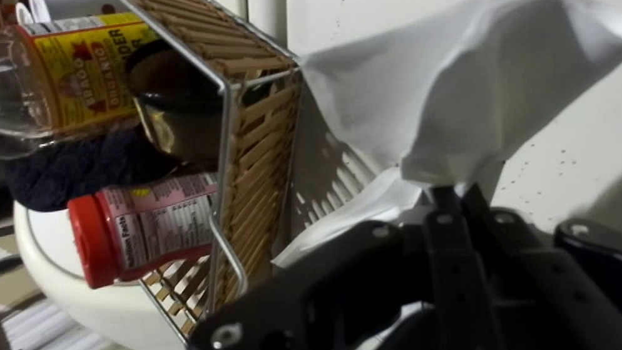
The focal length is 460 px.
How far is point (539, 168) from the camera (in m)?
0.225
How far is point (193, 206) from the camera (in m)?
0.332
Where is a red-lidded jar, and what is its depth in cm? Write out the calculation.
Location: (141, 225)
Endpoints: (140, 185), (157, 267)
Size in pixels = √((157 - 140)² + (267 - 185)²) = 84 px
Physical size ≈ 5.9 cm
Distance from the camera = focal length · physical size / size in pixels = 460 · 5.9 / 84 = 32.3 cm
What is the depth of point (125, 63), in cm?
29.5
